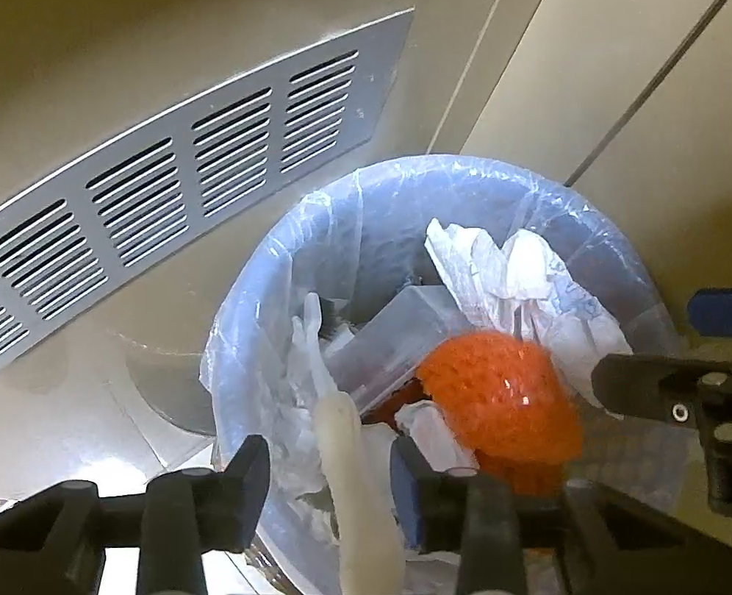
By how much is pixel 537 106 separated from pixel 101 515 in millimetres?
281

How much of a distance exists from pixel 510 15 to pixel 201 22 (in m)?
0.166

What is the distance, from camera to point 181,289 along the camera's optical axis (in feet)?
0.755

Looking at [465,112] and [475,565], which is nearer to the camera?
[475,565]

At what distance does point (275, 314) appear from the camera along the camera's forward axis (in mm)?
237

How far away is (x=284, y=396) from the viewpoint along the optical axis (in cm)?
24.1

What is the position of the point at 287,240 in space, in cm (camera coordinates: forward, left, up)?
(23.8, 3.4, 2.4)

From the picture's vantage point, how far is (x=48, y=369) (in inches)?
7.87

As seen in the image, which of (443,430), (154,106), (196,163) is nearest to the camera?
(154,106)

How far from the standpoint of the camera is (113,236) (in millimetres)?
167

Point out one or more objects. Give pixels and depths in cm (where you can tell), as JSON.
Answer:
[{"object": "lined bin", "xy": [633, 265], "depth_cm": 27.8}, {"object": "pale strip", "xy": [359, 497]}]

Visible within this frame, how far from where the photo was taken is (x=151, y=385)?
292 millimetres

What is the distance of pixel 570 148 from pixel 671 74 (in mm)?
81

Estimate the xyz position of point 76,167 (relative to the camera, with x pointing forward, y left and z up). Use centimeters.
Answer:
(13.0, 7.5, 3.5)

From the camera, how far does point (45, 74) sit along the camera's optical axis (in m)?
0.099

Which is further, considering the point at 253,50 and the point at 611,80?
the point at 611,80

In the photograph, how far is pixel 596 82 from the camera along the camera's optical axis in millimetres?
244

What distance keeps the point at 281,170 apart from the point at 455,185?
100mm
